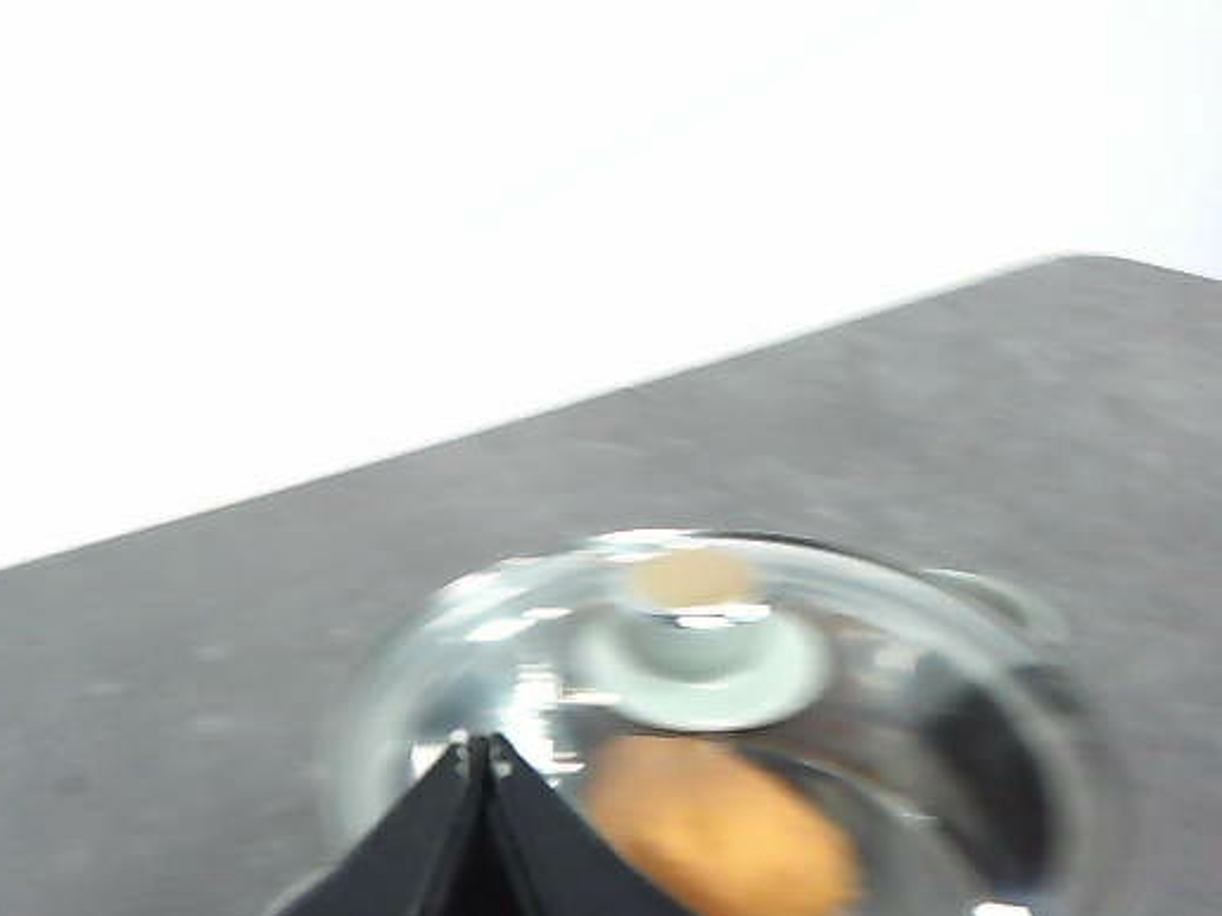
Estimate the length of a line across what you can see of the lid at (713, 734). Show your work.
Real size ≈ 23.5 cm
Opposite edges: (371, 661), (1122, 822)
Size in pixels = sqrt((1122 - 371)^2 + (822 - 661)^2) = 768 px
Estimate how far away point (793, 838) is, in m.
0.35
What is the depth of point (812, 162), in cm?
91.7
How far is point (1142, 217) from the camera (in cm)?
110.6
